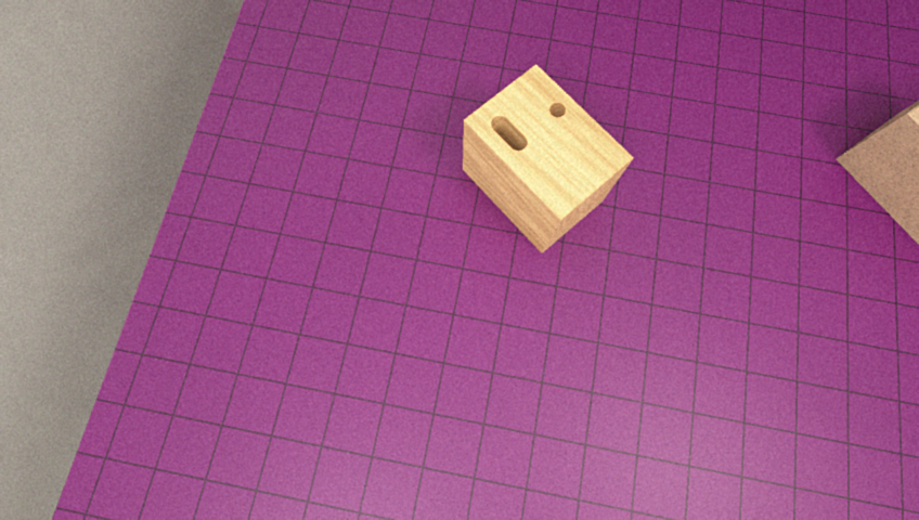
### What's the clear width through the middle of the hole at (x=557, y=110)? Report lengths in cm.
0.7

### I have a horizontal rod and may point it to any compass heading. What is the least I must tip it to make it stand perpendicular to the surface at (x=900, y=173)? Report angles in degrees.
0

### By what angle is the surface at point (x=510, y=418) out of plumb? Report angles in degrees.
90

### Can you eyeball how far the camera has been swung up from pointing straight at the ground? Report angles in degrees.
15

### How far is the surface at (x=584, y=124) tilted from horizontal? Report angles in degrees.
0

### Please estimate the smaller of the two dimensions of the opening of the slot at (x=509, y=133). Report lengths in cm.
0.8

